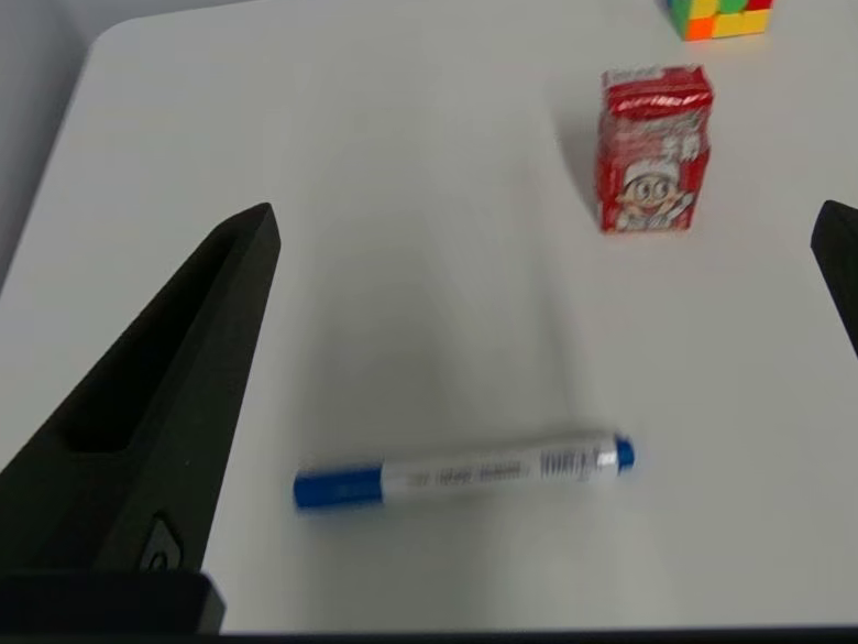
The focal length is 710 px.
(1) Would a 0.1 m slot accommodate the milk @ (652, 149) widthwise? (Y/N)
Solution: Y
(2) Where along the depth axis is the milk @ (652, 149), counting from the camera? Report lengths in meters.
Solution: 0.336
